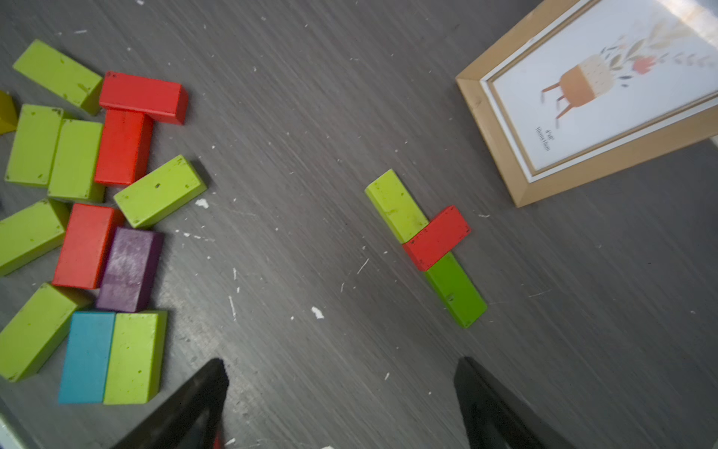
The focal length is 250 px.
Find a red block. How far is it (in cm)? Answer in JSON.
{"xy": [447, 229], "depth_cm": 23.4}
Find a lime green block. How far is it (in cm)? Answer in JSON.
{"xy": [138, 335], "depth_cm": 19.3}
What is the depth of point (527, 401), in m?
0.234
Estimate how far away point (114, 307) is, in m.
0.194
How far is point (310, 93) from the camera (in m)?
0.255
